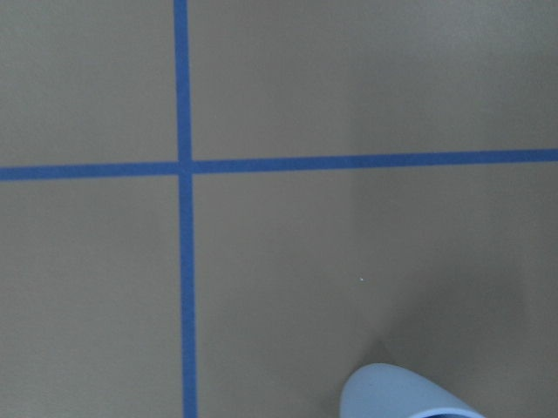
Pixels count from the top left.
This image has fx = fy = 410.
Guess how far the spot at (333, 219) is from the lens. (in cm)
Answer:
30.0
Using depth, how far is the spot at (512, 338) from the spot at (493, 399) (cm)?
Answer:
4.8
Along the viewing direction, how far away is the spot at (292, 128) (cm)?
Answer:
30.2
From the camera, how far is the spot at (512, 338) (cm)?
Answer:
30.5
